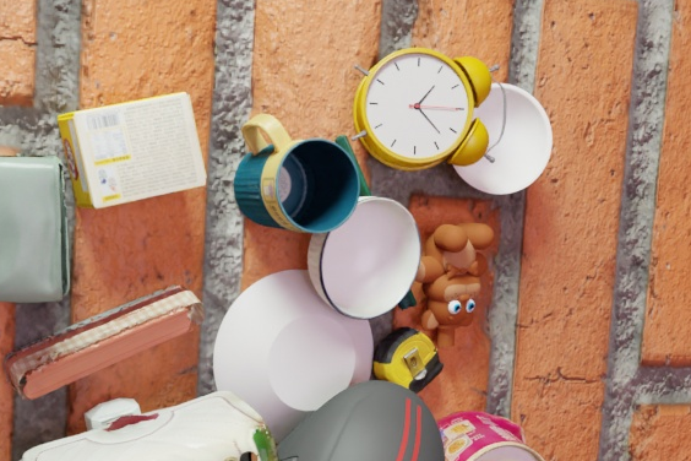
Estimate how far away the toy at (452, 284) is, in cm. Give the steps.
Edges: (466, 222), (440, 345)
Actual size ≈ 12.8 cm
Size in pixels = √((466 - 440)² + (345 - 222)²) = 126 px
Focal length ≈ 1120 px
Distance = focal length × actual size / size in pixels = 1120 × 12.8 / 126 = 113.8 cm
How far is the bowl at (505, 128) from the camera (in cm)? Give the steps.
Edges: (527, 91), (489, 194)
Actual size ≈ 11.2 cm
Size in pixels = √((527 - 489)² + (194 - 91)²) = 110 px
Distance = focal length × actual size / size in pixels = 1120 × 11.2 / 110 = 114.0 cm
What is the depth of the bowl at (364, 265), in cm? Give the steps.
Edges: (364, 196), (364, 319)
Actual size ≈ 11.9 cm
Size in pixels = 319 - 196 = 123 px
Distance = focal length × actual size / size in pixels = 1120 × 11.9 / 123 = 108.4 cm
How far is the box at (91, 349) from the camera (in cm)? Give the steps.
Edges: (11, 381), (199, 298)
Actual size ≈ 18.5 cm
Size in pixels = √((199 - 11)² + (381 - 298)²) = 206 px
Distance = focal length × actual size / size in pixels = 1120 × 18.5 / 206 = 100.6 cm
